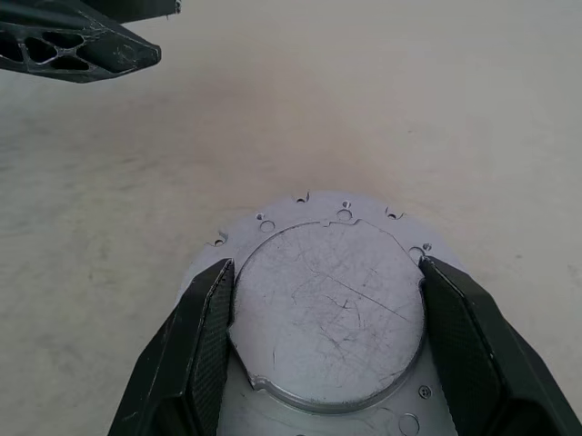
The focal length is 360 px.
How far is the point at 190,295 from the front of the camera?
8.1cm

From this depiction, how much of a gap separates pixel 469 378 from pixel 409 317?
22mm

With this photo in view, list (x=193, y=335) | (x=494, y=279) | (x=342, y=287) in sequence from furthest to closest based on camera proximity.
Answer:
(x=494, y=279), (x=342, y=287), (x=193, y=335)

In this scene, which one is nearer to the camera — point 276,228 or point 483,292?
point 483,292

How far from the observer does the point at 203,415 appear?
69mm

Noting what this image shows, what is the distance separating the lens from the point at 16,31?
0.334 ft

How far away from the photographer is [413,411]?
82 millimetres

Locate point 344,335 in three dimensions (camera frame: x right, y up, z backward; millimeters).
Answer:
(14, -30, -90)

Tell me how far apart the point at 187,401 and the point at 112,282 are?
0.334ft

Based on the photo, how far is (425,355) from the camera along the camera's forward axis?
0.09 meters

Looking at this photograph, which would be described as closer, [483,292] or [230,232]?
[483,292]

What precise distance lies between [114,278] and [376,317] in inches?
4.38

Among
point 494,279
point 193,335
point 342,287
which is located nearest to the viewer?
point 193,335

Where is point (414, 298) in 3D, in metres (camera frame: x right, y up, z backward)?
(0.034, -0.022, -0.096)

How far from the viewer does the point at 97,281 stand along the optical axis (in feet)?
0.49

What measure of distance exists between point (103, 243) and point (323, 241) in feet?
0.35

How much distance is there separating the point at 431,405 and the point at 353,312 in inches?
1.08

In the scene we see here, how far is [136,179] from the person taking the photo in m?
0.18

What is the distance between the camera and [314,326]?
0.300 ft

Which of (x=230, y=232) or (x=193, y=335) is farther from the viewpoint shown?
(x=230, y=232)

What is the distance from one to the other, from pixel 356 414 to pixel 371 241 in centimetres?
4.7

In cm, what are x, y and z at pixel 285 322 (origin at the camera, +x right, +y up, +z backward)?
(0.0, -2.7, -9.3)

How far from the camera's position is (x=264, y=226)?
11.4 cm
